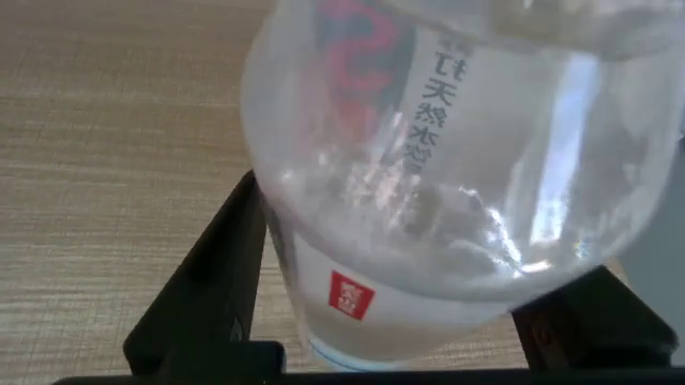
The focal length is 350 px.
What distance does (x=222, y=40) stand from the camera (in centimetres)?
24.9

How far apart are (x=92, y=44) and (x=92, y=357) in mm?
194

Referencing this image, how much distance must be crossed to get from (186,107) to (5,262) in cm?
11.7

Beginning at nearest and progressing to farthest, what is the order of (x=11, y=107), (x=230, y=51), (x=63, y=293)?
(x=63, y=293)
(x=11, y=107)
(x=230, y=51)

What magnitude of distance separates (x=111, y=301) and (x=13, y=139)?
0.358 ft

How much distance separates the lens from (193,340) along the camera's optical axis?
0.214 feet

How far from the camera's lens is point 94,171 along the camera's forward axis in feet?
0.601

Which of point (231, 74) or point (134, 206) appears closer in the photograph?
point (134, 206)

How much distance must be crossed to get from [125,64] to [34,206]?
0.343 feet

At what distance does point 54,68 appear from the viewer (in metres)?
0.210

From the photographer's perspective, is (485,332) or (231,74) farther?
(231,74)

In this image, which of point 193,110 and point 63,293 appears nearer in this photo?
point 63,293

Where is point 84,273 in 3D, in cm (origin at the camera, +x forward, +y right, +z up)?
(15.9, -11.8, -3.8)

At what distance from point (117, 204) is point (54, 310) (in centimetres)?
5.4

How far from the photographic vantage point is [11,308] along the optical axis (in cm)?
14.7

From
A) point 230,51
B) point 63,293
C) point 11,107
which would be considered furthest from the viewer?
point 230,51

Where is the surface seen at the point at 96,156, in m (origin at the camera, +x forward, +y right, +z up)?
(0.187, -0.133, 0.019)

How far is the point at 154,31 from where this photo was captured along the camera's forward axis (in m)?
0.241

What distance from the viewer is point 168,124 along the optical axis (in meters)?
0.205

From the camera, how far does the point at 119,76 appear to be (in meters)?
0.216

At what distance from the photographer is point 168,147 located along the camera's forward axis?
19.8cm

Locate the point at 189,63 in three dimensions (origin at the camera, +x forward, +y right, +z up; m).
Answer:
(0.232, -0.101, 0.086)

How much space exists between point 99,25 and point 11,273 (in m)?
0.172
